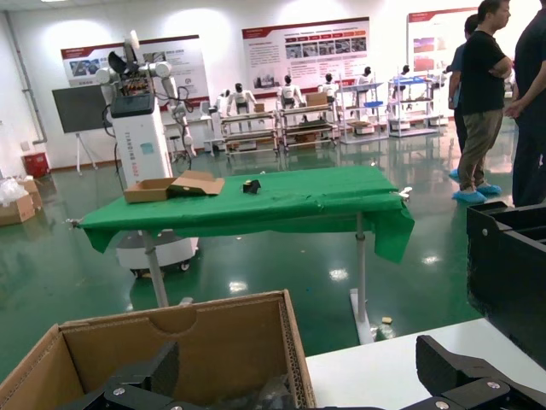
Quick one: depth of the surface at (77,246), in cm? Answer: 289.5cm.
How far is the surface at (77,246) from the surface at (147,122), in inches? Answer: 61.3in.
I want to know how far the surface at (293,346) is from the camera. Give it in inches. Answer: 10.6in.
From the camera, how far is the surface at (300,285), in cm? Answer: 193.7cm.
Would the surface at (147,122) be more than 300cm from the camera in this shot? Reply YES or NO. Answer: NO.
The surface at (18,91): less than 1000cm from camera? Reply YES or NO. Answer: YES.
